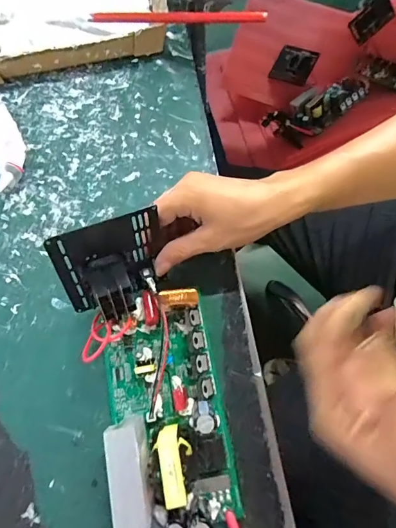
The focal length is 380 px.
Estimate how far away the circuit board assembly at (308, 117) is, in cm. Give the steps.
Edges: (278, 136), (360, 77)
Real size ~ 23.5 cm
Size in the image = sqrt((360 - 278)**2 + (136 - 77)**2) = 101 px
Distance from the camera = focal length * real size / size in the image = 380 * 23.5 / 101 = 88.4 cm
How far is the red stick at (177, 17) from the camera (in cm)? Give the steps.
Edges: (89, 18), (266, 18)
Real size ~ 19.1 cm
Size in the image = 266 - 89 = 177 px
Distance from the camera = focal length * real size / size in the image = 380 * 19.1 / 177 = 41.0 cm
